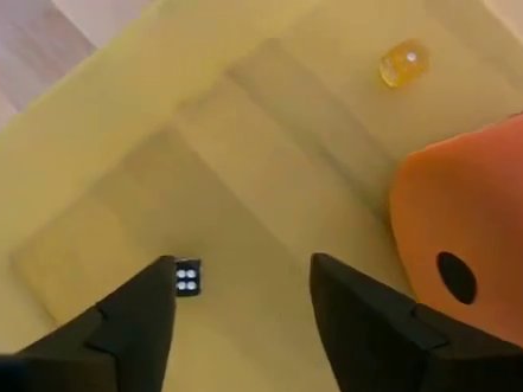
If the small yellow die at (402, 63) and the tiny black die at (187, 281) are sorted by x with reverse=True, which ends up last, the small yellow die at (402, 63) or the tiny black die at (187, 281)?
the tiny black die

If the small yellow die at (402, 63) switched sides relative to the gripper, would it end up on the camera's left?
yes

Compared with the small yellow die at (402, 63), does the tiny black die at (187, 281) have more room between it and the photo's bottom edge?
no

